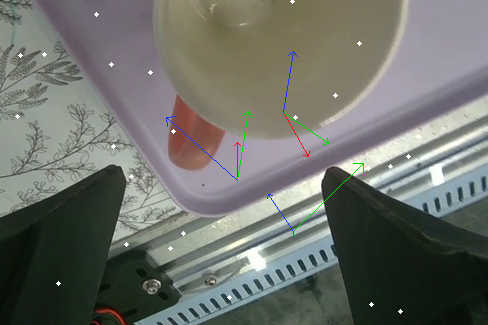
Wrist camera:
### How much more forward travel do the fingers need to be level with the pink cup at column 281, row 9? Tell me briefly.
Roughly 3.5 inches.

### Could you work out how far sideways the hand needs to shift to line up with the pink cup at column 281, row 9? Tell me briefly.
It's 1.2 inches right.

